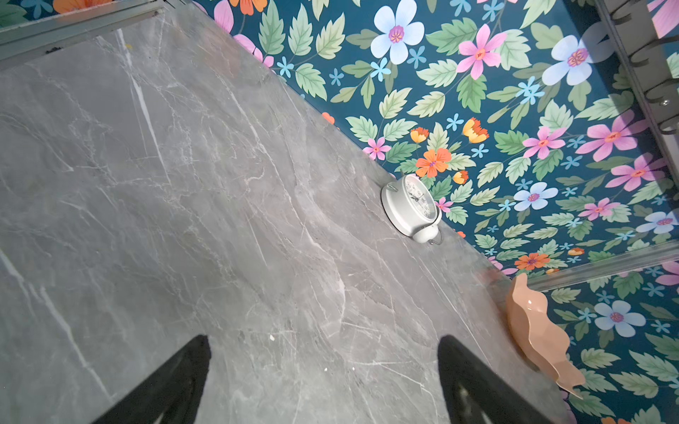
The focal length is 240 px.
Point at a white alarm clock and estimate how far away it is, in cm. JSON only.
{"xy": [413, 212], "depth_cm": 44.2}
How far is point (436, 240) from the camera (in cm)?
55.4
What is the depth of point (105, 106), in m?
0.237
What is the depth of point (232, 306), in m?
0.227
